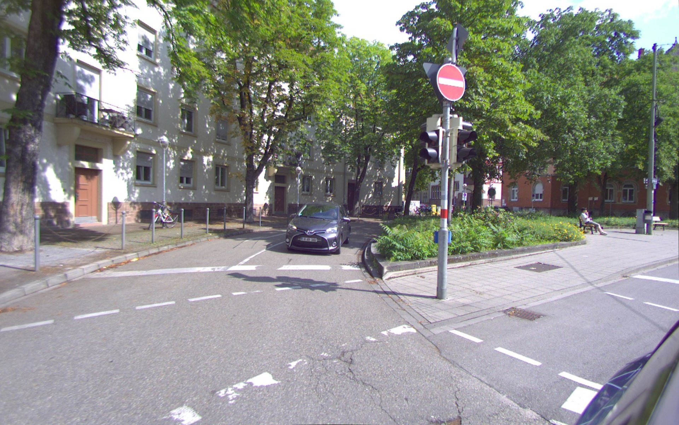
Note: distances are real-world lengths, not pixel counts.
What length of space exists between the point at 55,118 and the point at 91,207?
3751mm

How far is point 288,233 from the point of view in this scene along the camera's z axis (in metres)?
10.4

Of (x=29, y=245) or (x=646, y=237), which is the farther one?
(x=646, y=237)

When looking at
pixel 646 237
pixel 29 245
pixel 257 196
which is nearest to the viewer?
pixel 29 245

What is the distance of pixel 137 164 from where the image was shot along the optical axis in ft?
56.8

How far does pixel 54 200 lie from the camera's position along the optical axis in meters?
12.9

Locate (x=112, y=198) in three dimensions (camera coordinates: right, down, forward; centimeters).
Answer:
(-994, -43, 1570)

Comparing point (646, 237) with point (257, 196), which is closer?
point (646, 237)

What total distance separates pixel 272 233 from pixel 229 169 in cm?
1001

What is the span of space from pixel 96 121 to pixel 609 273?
1722 centimetres

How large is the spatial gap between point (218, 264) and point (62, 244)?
185 inches

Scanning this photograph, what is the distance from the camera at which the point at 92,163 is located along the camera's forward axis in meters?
14.6

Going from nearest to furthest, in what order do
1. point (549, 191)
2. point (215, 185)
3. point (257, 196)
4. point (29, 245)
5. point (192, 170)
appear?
1. point (29, 245)
2. point (192, 170)
3. point (215, 185)
4. point (257, 196)
5. point (549, 191)

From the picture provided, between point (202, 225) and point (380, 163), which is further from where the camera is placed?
point (380, 163)

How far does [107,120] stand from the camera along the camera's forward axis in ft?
50.2

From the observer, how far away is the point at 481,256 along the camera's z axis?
9.37 m

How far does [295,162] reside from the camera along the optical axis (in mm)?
28717

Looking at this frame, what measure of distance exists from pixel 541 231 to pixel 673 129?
18.0m

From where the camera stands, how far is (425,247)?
27.6ft

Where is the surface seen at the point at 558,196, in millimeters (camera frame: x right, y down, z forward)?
(27562, -1406, 43287)

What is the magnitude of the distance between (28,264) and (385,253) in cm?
752

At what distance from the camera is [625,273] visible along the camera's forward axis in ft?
27.3

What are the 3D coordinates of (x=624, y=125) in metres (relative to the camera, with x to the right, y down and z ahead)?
(19.73, -5.39, 23.90)
